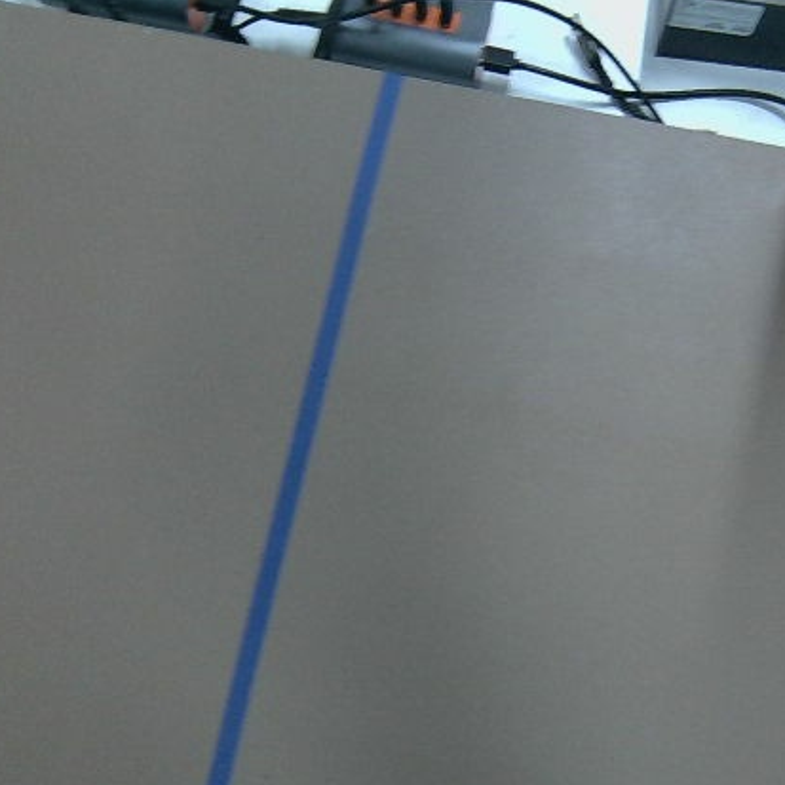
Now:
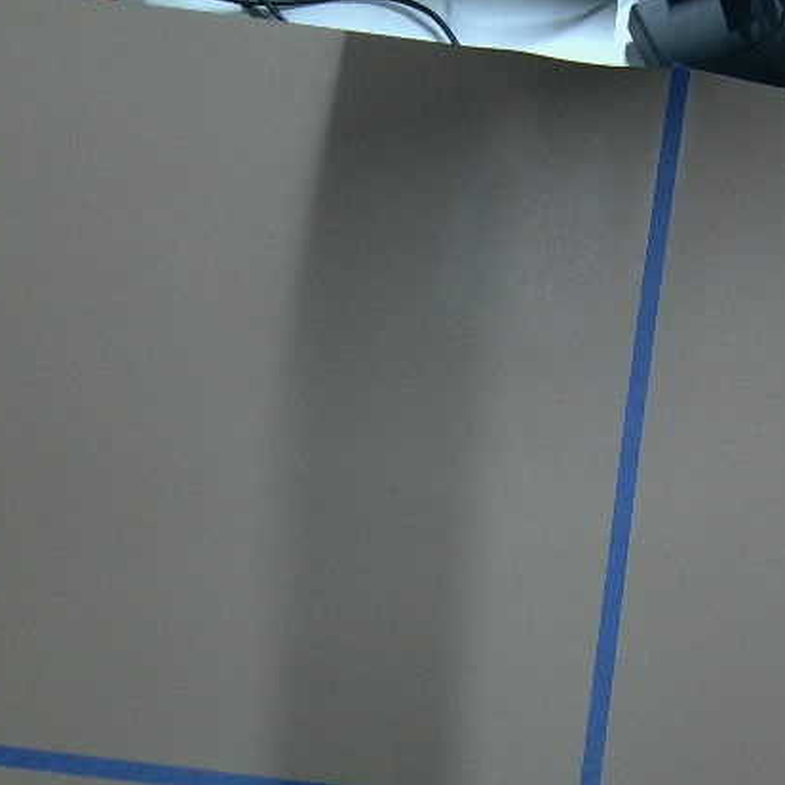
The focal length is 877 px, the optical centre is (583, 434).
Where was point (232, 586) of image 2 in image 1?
[696, 750]
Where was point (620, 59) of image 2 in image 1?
out of view
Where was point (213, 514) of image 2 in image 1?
[675, 670]
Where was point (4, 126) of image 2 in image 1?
[450, 238]
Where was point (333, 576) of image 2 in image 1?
out of view
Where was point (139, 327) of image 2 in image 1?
[596, 464]
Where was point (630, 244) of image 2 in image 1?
out of view
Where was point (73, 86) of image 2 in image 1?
[522, 198]
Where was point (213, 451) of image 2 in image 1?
[675, 601]
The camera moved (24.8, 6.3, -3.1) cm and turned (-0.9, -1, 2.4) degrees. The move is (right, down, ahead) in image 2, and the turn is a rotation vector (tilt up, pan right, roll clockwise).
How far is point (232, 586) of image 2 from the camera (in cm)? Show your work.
In image 1: (696, 750)
Lens distortion: small
Corrected for the turn = (696, 750) rotated by (0.9, 1, -2.4) degrees = (724, 730)
Shift in x = 724 - 232 = 492 px
Pixels from centre = 724 - 583 = 141 px
Depth = (focal length * move right - pixels from centre * move ahead) / shift = (877 * 24.8 - 141 * (-3.1)) / 492 = (21749.6 - (-437.1)) / 492 = 22186.7 / 492 = 45.1 cm
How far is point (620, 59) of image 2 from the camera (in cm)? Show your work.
In image 1: out of view, so can't triangulate
Depth ≈ 59.8 cm
